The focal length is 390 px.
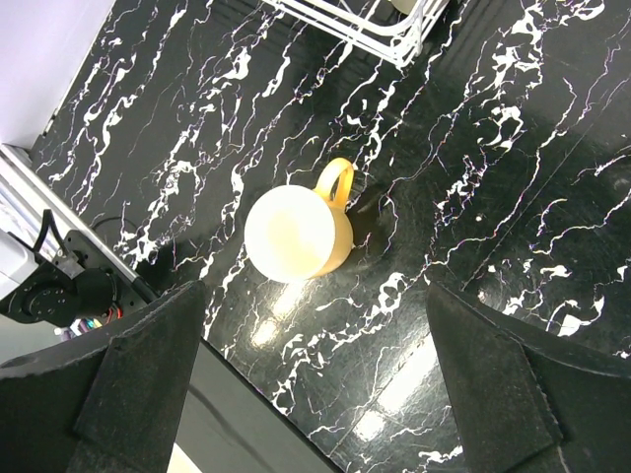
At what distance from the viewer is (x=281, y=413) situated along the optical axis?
0.426 metres

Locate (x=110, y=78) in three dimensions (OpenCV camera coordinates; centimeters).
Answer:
(-28.8, -22.4, 52.8)

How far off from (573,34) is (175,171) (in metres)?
0.446

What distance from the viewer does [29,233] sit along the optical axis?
0.563 m

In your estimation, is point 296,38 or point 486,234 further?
point 296,38

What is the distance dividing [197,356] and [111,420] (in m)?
0.403

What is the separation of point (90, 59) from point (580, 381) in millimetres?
668

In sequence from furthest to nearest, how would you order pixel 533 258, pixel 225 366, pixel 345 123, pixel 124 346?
1. pixel 225 366
2. pixel 345 123
3. pixel 533 258
4. pixel 124 346

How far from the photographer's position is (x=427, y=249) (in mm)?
381

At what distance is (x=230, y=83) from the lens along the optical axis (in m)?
0.463

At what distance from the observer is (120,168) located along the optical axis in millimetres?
515

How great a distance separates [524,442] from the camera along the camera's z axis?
80mm

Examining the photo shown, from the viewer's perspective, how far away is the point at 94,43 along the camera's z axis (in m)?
0.541

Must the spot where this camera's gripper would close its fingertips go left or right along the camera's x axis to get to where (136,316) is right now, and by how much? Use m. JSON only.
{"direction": "left", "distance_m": 0.048}

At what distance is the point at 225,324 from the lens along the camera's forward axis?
1.484 ft

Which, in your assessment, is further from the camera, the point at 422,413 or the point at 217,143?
the point at 217,143

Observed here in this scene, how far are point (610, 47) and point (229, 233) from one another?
41.4 centimetres

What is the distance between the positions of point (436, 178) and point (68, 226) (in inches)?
19.56

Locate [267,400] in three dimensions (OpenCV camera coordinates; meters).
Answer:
(-0.058, 0.179, 0.432)

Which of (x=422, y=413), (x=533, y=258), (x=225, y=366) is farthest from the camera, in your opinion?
(x=225, y=366)

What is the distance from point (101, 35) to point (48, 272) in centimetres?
35.3

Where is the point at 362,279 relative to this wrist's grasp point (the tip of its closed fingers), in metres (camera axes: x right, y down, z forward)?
(0.046, 0.021, 0.251)

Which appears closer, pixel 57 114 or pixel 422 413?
pixel 422 413

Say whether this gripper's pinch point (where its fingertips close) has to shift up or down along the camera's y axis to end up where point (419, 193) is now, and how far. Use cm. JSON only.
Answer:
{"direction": "up", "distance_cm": 6.6}

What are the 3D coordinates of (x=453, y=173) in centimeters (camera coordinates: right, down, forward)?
(13.0, -6.5, 37.5)

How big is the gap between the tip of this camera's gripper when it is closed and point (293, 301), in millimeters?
281

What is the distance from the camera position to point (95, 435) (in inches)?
3.01
